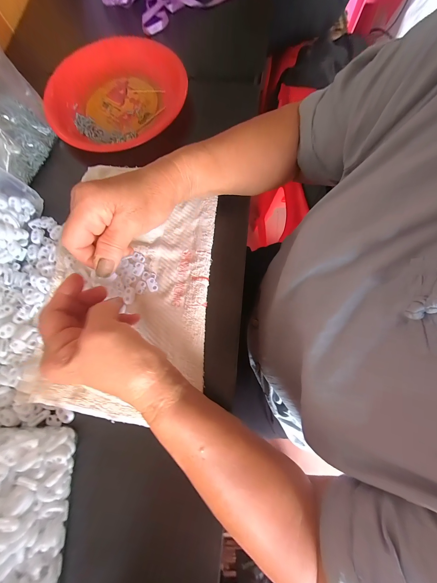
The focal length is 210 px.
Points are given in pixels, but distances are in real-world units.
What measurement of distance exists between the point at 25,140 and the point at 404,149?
1.594 feet

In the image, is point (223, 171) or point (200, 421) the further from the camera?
point (223, 171)

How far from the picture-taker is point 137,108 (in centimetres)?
36.0

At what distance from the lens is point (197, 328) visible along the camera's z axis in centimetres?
26.2

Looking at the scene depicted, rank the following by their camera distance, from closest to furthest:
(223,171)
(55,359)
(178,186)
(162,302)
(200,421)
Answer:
(55,359) < (200,421) < (178,186) < (223,171) < (162,302)

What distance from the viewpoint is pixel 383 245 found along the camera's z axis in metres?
0.175

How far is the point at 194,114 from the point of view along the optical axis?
1.308 feet

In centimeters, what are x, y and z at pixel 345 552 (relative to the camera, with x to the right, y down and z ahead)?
(10.1, 20.9, 16.3)

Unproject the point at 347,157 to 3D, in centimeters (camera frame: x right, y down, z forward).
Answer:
(13.3, -13.8, 22.4)

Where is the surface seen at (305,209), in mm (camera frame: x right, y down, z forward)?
(245, -230, 611)

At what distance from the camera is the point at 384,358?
16.8cm

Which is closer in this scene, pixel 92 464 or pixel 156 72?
pixel 92 464

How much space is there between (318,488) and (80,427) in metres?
0.285

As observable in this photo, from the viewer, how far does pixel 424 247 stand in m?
0.156

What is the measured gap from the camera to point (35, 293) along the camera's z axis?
0.274 meters

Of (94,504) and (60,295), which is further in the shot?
(94,504)

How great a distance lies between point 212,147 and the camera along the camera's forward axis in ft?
0.768

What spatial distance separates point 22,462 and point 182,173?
33.7 centimetres

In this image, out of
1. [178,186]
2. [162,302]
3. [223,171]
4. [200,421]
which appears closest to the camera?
[200,421]

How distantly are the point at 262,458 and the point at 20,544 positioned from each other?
0.249 m

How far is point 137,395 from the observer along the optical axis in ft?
0.548

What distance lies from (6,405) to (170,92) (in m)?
0.509
